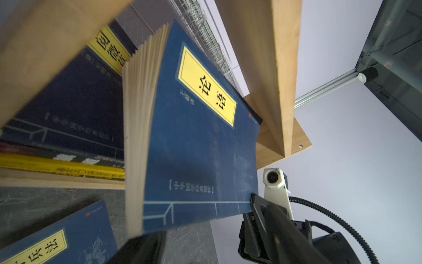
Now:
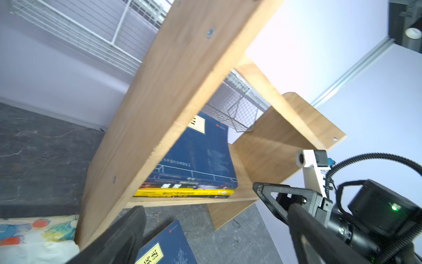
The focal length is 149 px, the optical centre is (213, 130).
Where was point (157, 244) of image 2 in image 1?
[60, 231]
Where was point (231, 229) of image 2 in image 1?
hidden
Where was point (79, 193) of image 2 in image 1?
out of view
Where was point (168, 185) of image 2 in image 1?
[71, 158]
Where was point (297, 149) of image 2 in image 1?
[262, 147]
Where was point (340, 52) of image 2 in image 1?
[318, 67]
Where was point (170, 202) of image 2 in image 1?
[77, 184]
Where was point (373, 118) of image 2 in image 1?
[324, 137]
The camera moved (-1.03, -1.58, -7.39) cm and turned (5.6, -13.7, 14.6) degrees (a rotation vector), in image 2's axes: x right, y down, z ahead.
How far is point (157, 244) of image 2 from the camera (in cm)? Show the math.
Same point in image 1: (60, 231)
Lens distortion: small, but non-square pixels can throw off triangulation
Depth by eye ~ 35.8 cm
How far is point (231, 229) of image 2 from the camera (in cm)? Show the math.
Same point in image 1: hidden, so can't triangulate
Depth by eye ~ 57.9 cm
